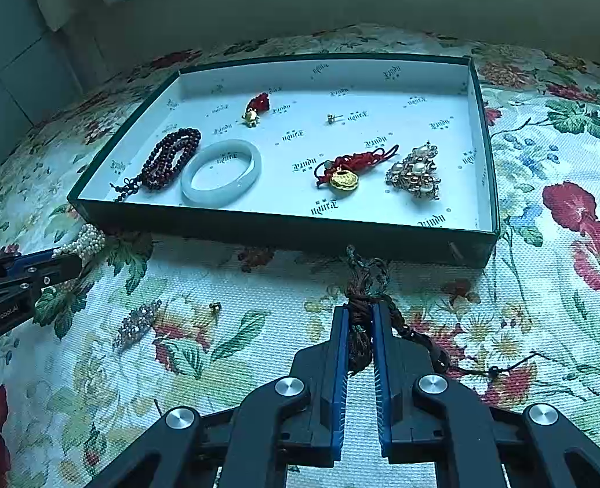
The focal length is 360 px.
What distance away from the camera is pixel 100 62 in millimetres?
704

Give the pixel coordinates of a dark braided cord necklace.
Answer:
[366,287]

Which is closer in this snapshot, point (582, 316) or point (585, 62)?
point (582, 316)

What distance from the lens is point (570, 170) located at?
21.6 cm

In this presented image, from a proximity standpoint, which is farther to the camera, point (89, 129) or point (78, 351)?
point (89, 129)

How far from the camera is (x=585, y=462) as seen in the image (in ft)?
0.141

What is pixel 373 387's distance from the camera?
0.547ft

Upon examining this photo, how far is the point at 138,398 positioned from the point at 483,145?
10.92 inches

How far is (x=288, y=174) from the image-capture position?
26.9cm

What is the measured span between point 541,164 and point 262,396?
0.866 feet

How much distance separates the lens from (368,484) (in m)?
0.138

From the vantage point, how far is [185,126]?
34.9 cm

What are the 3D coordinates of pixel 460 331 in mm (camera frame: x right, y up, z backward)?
(84, -48, -172)

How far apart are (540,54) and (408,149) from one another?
1.113 ft

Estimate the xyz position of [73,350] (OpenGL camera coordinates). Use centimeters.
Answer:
(-17.1, -7.8, -21.5)

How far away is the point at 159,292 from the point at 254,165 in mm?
119

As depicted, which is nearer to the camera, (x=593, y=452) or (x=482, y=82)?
(x=593, y=452)

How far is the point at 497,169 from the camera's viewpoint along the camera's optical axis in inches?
9.17
